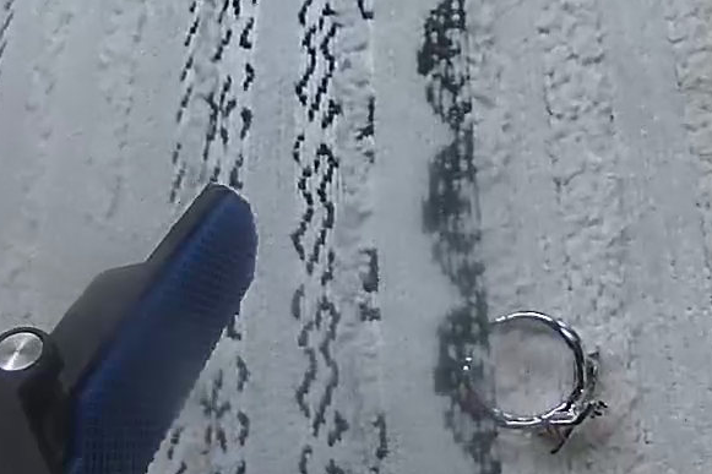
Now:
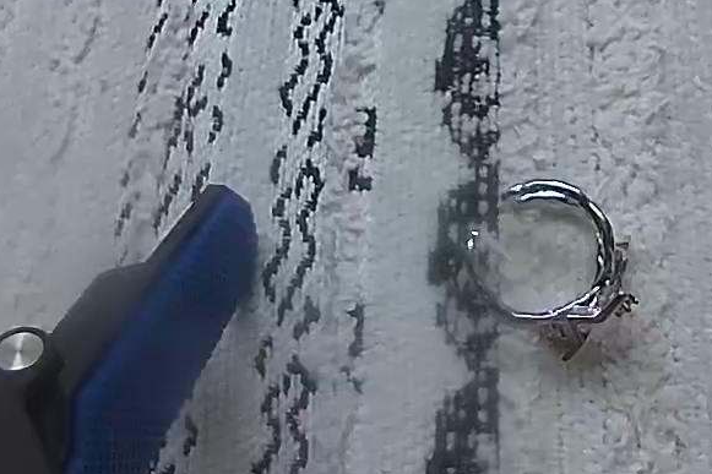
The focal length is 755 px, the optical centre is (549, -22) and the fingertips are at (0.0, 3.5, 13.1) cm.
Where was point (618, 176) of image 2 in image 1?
[587, 294]
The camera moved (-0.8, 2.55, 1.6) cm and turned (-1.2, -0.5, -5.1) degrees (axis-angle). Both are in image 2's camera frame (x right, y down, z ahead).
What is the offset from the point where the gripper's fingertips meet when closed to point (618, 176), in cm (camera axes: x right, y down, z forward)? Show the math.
Match in image 1: (587, 294)
Lens distortion: too large to triangulate
Depth ≈ 12.0 cm
Right of the camera = (x - centre x) × depth / focal length = (618 - 549) × 12.0 / 755 = 1.1 cm
Down from the camera = (y - centre y) × depth / focal length = (176 - (-22)) × 12.0 / 755 = 3.1 cm
Offset = (right, down, depth) - fingertips = (1.1, 3.1, 12.0) - (0.0, 3.5, 13.1) = (1.1, -0.4, -1.1) cm
Would the fingertips close on that exact spot? yes
